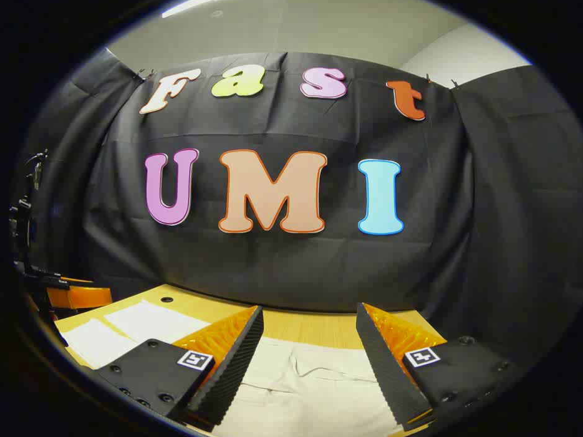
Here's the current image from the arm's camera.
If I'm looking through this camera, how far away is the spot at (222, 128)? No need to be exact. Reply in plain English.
Somewhere near 561 mm.
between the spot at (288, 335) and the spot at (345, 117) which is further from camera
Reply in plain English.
The more distant is the spot at (345, 117).
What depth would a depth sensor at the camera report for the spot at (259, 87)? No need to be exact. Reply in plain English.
The camera is 574 mm from the spot at (259, 87).
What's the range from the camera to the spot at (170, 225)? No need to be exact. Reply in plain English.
Maybe 560 mm.
